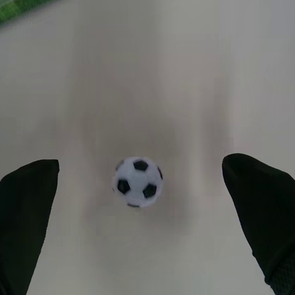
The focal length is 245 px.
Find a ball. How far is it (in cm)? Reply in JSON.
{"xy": [138, 181], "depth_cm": 9.9}
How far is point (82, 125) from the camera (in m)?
0.13
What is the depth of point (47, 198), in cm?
8.7
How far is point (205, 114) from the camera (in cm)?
13.9
